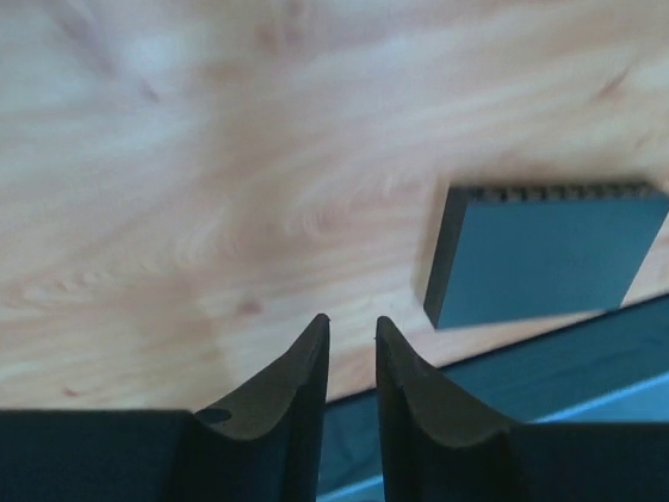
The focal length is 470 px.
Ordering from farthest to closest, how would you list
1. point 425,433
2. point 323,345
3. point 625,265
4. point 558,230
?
point 625,265 > point 558,230 > point 323,345 > point 425,433

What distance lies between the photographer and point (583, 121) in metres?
0.28

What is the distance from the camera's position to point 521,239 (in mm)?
293

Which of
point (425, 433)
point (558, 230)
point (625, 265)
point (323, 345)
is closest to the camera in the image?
point (425, 433)

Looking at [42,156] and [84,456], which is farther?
[42,156]

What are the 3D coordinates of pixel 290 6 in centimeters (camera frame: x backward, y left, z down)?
(-21.5, 2.0, -11.2)

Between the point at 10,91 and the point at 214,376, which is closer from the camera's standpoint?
the point at 10,91

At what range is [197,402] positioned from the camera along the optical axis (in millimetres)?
343

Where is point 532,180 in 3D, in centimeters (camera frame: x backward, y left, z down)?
(-30.0, -13.0, -4.6)

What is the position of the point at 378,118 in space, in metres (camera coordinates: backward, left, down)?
(-0.254, -0.024, -0.072)

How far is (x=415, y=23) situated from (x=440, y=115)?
0.05m

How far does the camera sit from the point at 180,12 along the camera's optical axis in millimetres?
207

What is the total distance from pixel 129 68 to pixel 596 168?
28.7 centimetres

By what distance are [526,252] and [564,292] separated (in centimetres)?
6.1

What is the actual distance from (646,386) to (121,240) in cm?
52.3

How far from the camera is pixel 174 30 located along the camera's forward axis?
21.1 centimetres

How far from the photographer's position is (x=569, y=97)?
0.892 ft

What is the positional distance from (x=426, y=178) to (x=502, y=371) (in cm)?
21.7

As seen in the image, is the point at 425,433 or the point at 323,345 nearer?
the point at 425,433

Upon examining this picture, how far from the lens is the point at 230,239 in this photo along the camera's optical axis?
27.5 cm

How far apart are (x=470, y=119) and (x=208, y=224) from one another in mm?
162

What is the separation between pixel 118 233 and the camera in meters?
0.26

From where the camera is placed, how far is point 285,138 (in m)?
0.25
